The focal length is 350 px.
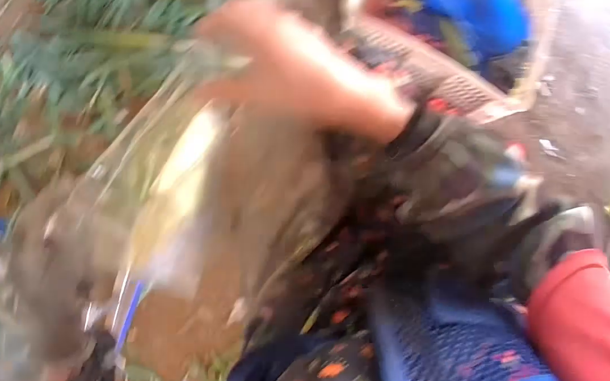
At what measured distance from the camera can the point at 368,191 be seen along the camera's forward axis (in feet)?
1.465

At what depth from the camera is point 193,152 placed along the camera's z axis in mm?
335

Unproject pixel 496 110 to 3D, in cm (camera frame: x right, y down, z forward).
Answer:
(39.7, -17.4, 63.3)

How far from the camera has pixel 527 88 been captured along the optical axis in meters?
0.590

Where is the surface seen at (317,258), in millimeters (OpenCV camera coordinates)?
(15, 76, 386)

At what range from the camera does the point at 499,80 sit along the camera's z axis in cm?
61.1

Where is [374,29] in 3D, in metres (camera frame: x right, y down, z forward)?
(0.144, -0.321, 0.634)

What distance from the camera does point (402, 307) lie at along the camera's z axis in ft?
0.859

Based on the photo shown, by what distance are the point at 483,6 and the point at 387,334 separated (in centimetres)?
66.7

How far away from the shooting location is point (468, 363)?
184mm

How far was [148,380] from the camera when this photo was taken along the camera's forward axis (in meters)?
0.790

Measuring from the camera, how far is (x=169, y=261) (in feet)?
1.289

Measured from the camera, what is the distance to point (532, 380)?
15.5 cm
